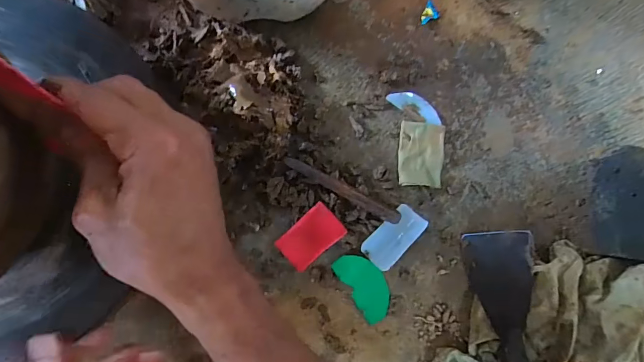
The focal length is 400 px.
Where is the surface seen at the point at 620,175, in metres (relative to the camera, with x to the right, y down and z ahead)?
(0.331, -0.007, 0.453)

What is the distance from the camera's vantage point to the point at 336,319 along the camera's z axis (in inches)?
17.90

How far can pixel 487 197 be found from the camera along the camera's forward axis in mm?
486

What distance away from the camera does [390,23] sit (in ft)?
1.60

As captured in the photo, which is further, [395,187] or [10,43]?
[395,187]

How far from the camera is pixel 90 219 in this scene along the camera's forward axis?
0.20 meters

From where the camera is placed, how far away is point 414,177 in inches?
18.68

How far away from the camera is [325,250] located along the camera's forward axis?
1.490 feet

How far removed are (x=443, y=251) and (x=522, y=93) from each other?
8.76 inches

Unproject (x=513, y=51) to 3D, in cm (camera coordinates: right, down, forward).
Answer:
(24.2, -16.4, 50.7)

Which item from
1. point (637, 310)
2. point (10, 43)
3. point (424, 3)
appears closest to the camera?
point (10, 43)

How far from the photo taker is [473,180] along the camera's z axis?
485 millimetres

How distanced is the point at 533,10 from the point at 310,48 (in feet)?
0.96

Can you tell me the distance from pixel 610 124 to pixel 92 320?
0.62 m

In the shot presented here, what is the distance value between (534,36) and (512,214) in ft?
0.75

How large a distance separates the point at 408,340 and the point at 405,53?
13.36 inches

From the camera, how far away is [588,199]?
49.8 centimetres

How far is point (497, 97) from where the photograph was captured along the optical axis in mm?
497

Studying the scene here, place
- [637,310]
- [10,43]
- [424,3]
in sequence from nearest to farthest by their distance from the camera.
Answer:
[10,43]
[637,310]
[424,3]

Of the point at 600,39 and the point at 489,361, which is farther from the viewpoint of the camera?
the point at 600,39

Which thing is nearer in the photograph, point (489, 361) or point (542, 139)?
point (489, 361)

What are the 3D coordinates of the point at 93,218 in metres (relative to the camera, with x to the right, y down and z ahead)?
(-0.115, 0.019, 0.197)

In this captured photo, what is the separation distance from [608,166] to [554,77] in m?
0.13
